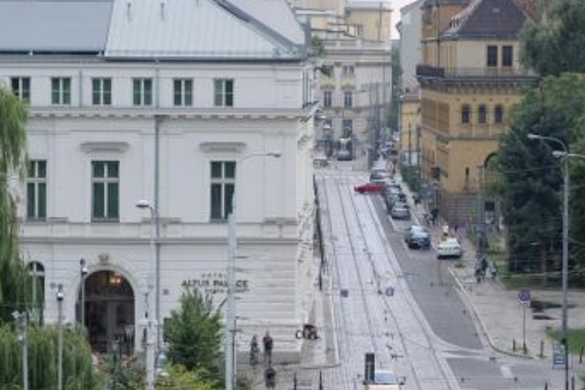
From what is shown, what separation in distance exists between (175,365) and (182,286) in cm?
1389

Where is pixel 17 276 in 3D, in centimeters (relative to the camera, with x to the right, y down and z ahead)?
(-656, 194, 5639)

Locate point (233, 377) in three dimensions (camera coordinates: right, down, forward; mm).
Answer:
(-1641, 5067, 65406)

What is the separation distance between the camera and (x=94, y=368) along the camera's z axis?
5705cm

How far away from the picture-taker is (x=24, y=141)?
5751cm

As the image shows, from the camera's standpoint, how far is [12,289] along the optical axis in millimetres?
56331

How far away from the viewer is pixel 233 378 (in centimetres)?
6572

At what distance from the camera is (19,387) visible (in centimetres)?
5418

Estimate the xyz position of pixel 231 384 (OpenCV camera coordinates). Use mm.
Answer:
(-1610, 5013, 62373)

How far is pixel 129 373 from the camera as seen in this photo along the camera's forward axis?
222 feet

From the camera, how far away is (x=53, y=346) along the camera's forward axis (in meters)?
54.6

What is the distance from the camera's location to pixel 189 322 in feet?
228

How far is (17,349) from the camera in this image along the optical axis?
53.9 m
